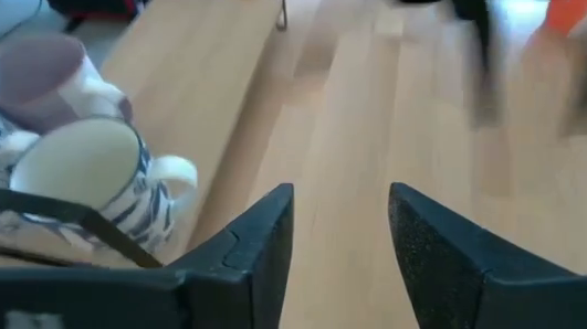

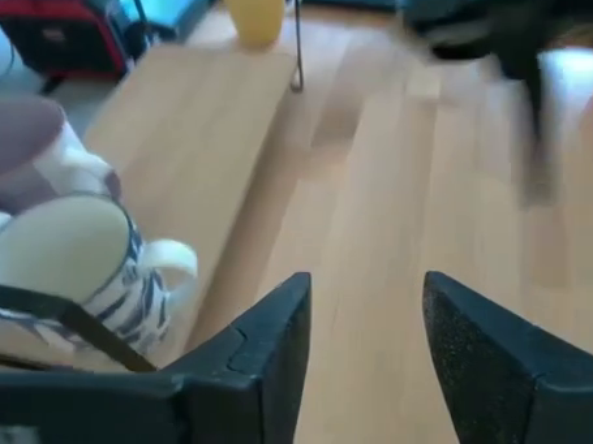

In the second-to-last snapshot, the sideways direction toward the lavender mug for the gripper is left.
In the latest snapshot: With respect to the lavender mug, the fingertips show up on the right side of the frame.
